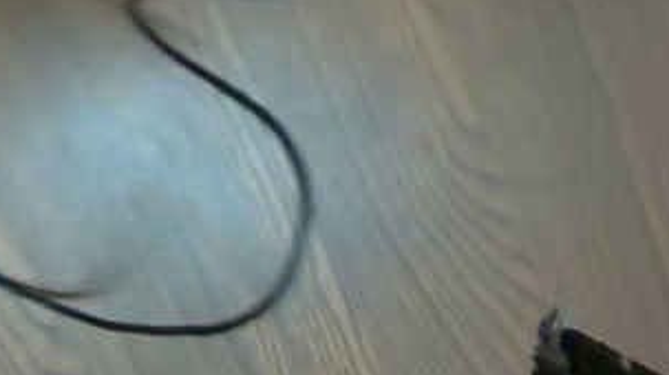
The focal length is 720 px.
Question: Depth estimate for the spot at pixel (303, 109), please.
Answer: 42.8 cm or so.

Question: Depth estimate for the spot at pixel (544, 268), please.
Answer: 52.3 cm or so.

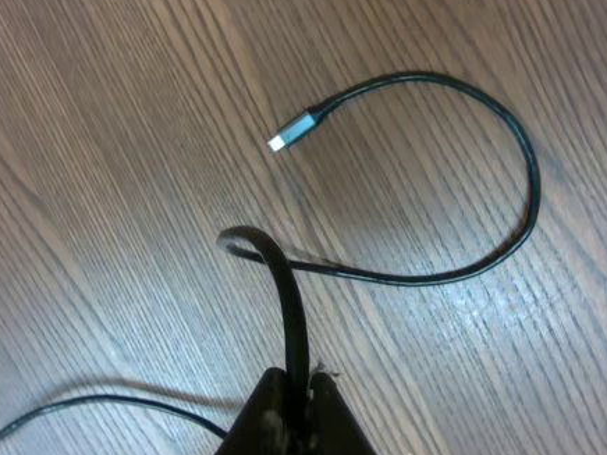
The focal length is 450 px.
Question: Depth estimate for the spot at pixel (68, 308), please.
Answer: 29.8 cm or so.

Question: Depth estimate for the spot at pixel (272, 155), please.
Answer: 26.3 cm or so.

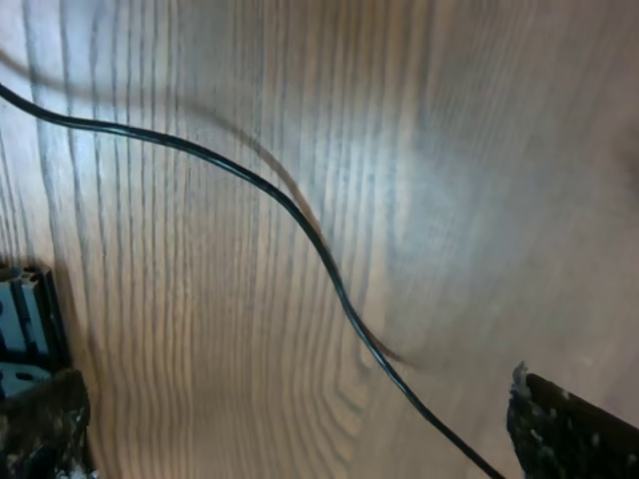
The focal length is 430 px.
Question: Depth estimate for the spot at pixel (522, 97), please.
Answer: 21.1 cm or so.

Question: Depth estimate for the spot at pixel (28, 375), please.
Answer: 25.7 cm or so.

